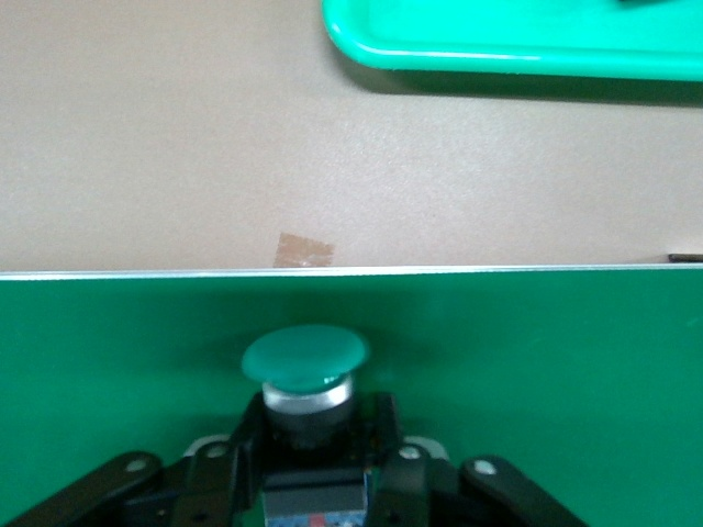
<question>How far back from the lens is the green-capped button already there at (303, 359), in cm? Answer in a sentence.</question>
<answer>In this image, the depth of the green-capped button already there at (303, 359) is roughly 13.4 centimeters.</answer>
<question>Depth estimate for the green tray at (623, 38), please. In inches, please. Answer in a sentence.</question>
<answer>The range from the camera to the green tray at (623, 38) is 8.3 inches.</answer>
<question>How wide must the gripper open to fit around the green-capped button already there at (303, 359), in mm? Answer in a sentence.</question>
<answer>The real width of the green-capped button already there at (303, 359) is roughly 39 millimeters.</answer>
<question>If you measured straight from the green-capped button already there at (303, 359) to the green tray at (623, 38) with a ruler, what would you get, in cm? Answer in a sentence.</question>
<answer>The distance of the green-capped button already there at (303, 359) from the green tray at (623, 38) is about 22.2 centimeters.</answer>
